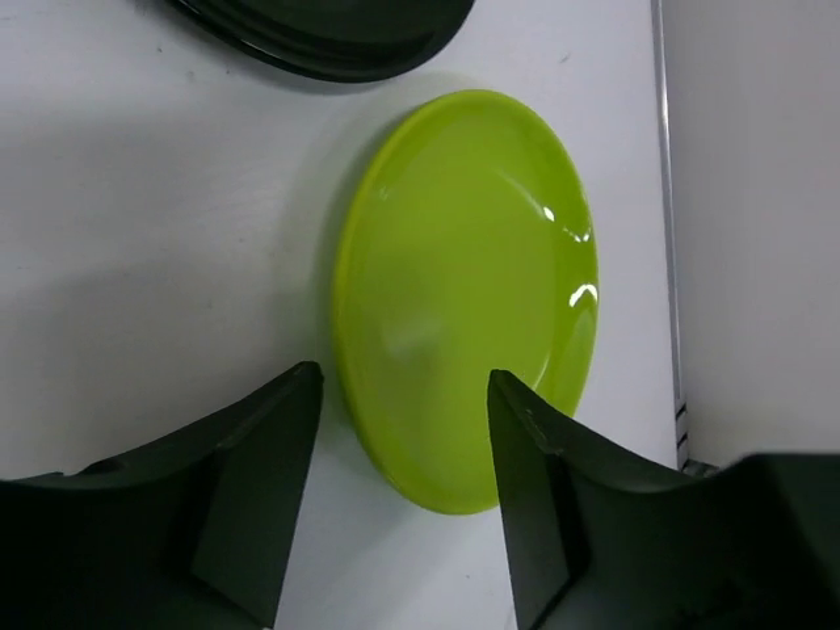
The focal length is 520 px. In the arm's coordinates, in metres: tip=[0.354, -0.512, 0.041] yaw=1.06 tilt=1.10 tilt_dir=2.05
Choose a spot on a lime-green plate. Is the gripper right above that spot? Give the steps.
Lime-green plate: pixel (467, 268)
Spot straight below the gripper: (365, 372)
Error right in the image ~ 0.051 m
Error up in the image ~ 0.034 m
Image right, in the arm's axes = (cos(yaw), sin(yaw)) = (cos(1.06), sin(1.06)) = (0.489, 0.872)
Image up, in the arm's axes = (-sin(yaw), cos(yaw)) = (-0.872, 0.489)
Move = error right * image right + error up * image up = 0.051 * (0.489, 0.872) + 0.034 * (-0.872, 0.489) = (-0.005, 0.061) m
Goal = tip + move = (0.354, -0.512) + (-0.005, 0.061) = (0.349, -0.451) m
Length of the move = sqrt((-0.005)**2 + 0.061**2) = 0.061 m
Lined up (within 0.02 m)? 0.061 >= 0.02, so no
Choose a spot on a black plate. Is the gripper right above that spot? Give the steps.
Black plate: pixel (334, 40)
Spot straight below the gripper: (365, 372)
Error right in the image ~ -0.019 m
Error up in the image ~ 0.090 m
Image right, in the arm's axes = (cos(yaw), sin(yaw)) = (cos(1.06), sin(1.06)) = (0.489, 0.872)
Image up, in the arm's axes = (-sin(yaw), cos(yaw)) = (-0.872, 0.489)
Move = error right * image right + error up * image up = -0.019 * (0.489, 0.872) + 0.090 * (-0.872, 0.489) = (-0.088, 0.027) m
Goal = tip + move = (0.354, -0.512) + (-0.088, 0.027) = (0.266, -0.485) m
Length of the move = sqrt((-0.088)**2 + 0.027**2) = 0.092 m
Lined up (within 0.02 m)? 0.092 >= 0.02, so no
